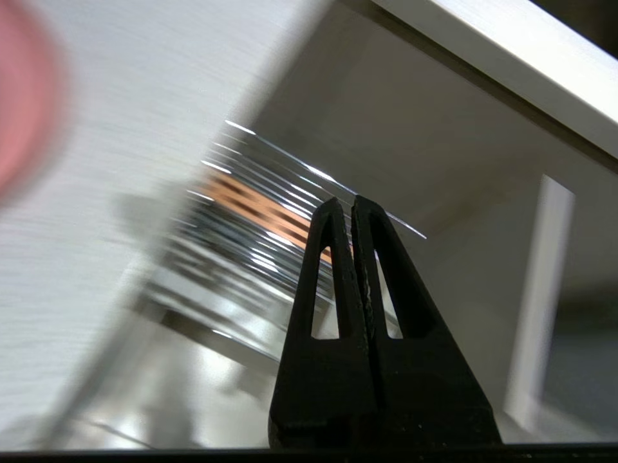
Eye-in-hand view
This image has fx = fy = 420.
Question: Please tell me the depth of the spot at [529, 80] as seen from the camera. Report lengths in inches. Leave out the unit.
Answer: 19

Question: Please tell me the depth of the spot at [40, 412] as seen from the camera. Report lengths in inches. Leave out the unit.
Answer: 9

Question: Please tell me the depth of the pink plate at [8, 128] as seen from the camera. Report lengths in inches. Leave out the unit.
Answer: 11

Question: Please tell me the depth of the spot at [446, 69] as seen from the camera. Report lengths in inches. Leave out the unit.
Answer: 21

